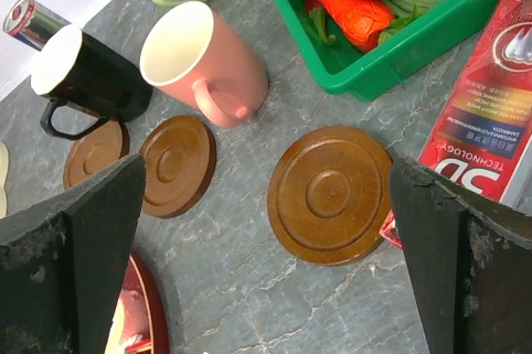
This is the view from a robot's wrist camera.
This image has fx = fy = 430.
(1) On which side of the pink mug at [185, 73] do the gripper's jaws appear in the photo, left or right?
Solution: right
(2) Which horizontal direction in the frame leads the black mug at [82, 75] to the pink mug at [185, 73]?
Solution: right
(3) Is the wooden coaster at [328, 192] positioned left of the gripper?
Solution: no
